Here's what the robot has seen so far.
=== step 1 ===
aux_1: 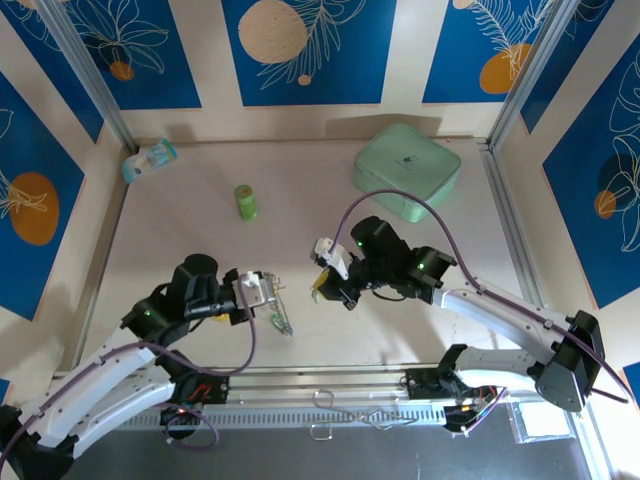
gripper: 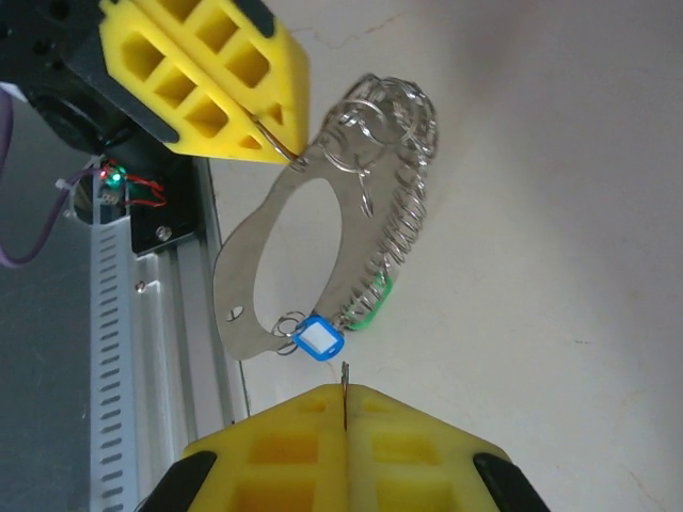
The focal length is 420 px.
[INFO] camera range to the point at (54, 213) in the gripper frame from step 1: 41.7cm
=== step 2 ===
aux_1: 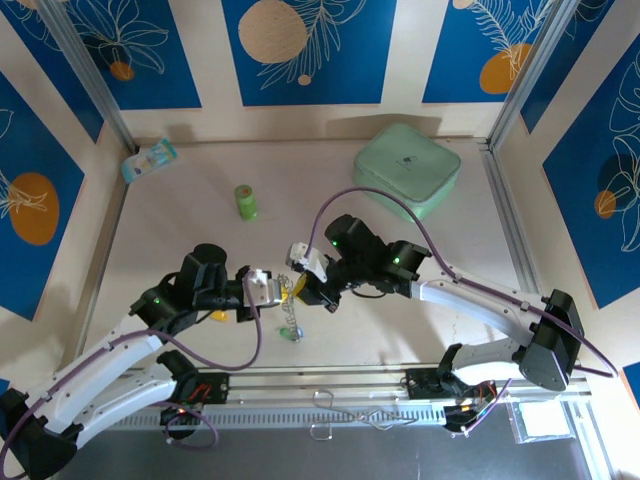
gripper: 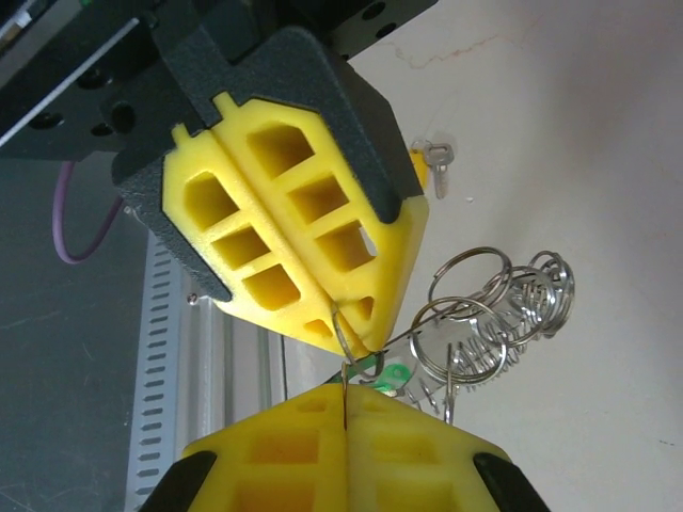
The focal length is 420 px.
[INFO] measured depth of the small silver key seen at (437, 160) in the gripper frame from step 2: 35.3cm
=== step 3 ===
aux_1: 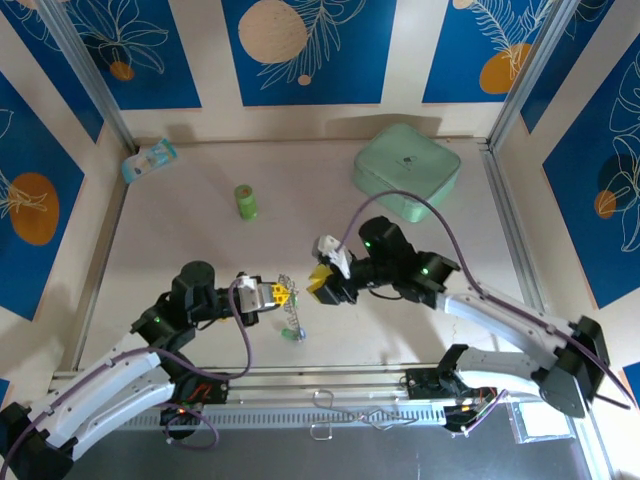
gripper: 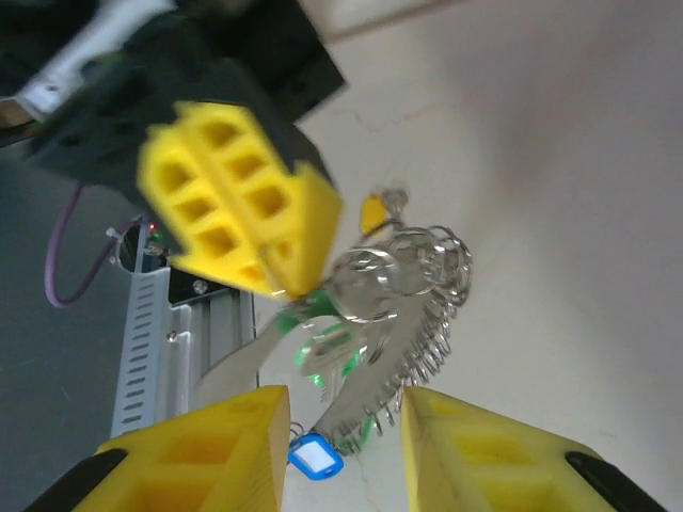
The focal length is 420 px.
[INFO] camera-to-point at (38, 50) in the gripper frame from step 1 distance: 12.7cm
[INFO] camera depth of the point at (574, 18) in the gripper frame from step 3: 48.7cm
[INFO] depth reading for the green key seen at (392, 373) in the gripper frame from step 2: 11.1cm
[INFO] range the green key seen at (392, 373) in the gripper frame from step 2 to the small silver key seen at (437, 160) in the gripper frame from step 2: 27.6cm
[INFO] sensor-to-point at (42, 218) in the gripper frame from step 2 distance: 45.4cm
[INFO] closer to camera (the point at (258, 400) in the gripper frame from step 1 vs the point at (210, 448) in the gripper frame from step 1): the point at (210, 448) in the gripper frame from step 1
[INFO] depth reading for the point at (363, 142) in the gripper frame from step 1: 14.7cm
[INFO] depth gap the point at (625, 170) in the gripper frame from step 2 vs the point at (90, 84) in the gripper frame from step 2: 22.2cm
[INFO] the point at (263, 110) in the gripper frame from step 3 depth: 12.0cm
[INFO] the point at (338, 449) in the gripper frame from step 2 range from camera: 6.4cm
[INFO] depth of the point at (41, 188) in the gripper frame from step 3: 56.7cm
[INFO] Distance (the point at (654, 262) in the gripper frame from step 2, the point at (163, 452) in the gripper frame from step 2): 37.3cm
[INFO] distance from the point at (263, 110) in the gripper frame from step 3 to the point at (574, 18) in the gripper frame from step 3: 52.9cm
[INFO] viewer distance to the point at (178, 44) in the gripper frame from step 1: 11.7cm
